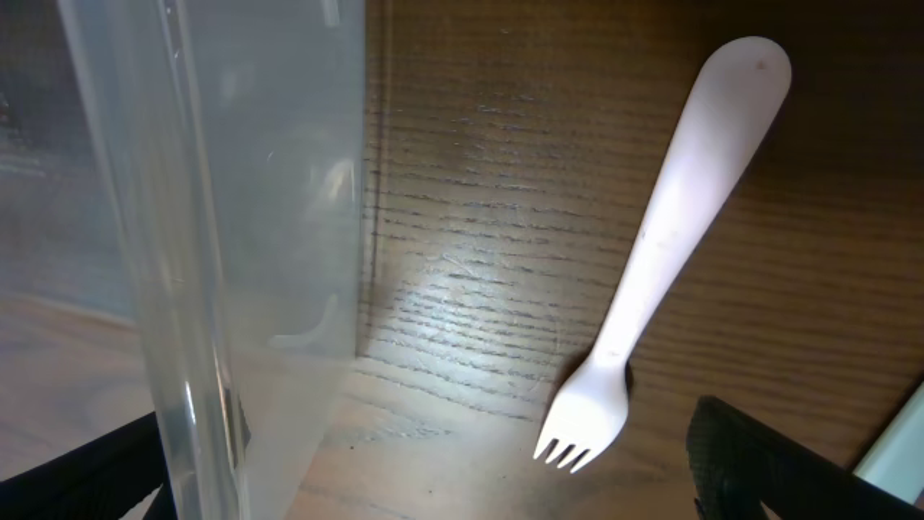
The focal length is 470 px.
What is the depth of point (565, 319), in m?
0.159
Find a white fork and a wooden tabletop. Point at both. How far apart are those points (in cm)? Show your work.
White fork: at (657, 260), depth ~ 14.2 cm
Wooden tabletop: at (477, 172), depth ~ 14.4 cm
Offset across the image ~ 6.1 cm
Depth offset = 14.4 - 14.2 = 0.2 cm
Straight-line distance = sqrt(offset across the image**2 + depth offset**2) = sqrt(6.1**2 + 0.2**2) = 6.1 cm
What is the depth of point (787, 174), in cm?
12.8
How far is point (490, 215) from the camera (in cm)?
14.9
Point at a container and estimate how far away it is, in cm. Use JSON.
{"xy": [217, 217], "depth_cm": 16.0}
